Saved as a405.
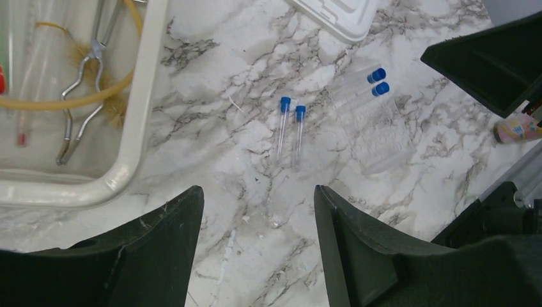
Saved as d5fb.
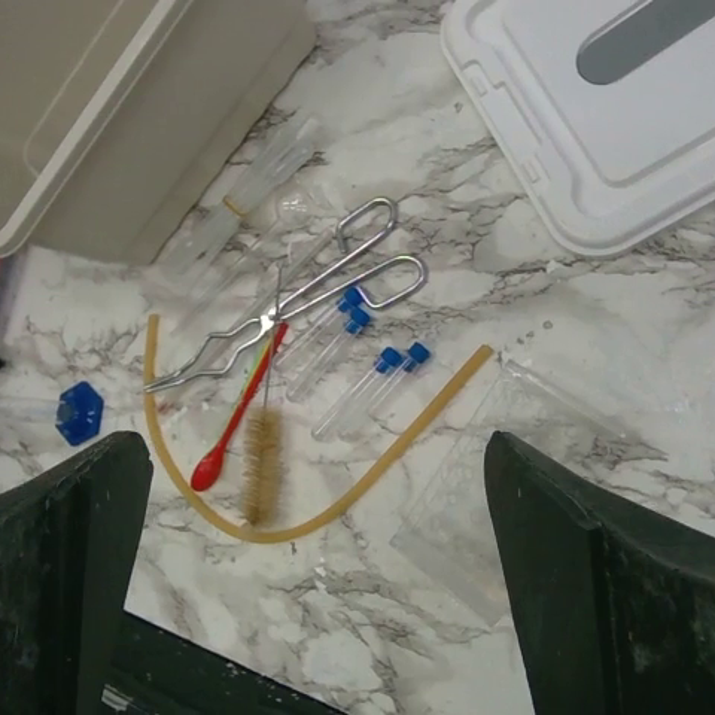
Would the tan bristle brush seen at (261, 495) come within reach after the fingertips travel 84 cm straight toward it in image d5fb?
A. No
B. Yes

B

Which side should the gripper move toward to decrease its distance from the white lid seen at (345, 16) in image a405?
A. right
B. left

A

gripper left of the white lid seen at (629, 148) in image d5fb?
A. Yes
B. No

A

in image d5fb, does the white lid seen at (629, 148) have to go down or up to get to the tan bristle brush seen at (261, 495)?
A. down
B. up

A

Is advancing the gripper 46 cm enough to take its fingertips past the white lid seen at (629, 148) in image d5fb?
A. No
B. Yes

B

